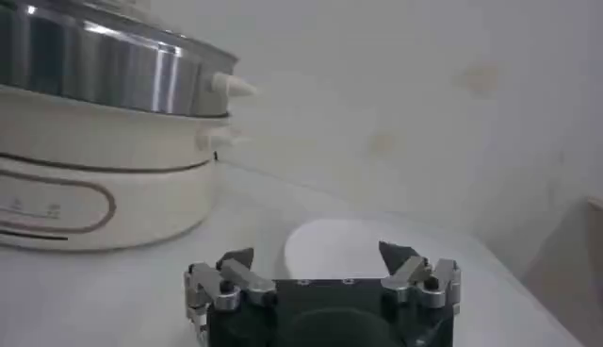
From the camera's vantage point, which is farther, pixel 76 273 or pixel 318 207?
pixel 318 207

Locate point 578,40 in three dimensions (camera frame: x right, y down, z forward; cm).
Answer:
(53.1, -27.1, 60.2)

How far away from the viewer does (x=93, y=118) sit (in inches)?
10.36

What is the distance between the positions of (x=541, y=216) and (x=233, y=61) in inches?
28.02

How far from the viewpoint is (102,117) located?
0.27 metres

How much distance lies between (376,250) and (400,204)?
0.27 meters

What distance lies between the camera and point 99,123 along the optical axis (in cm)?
26.7

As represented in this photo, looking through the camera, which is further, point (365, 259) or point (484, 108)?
point (484, 108)

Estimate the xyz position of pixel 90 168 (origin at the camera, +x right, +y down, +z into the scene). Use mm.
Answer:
(-194, -10, 280)

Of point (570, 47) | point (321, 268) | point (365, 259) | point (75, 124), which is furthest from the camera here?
point (570, 47)

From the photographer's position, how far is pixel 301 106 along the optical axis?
0.70m

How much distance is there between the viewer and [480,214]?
0.70 metres

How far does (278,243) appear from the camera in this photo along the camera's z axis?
1.421ft

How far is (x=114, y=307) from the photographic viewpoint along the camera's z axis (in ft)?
0.85

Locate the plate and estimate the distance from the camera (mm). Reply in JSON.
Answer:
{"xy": [344, 247], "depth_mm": 460}

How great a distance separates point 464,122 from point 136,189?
0.64 meters

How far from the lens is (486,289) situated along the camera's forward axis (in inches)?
18.31

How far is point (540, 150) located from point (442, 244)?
300 millimetres
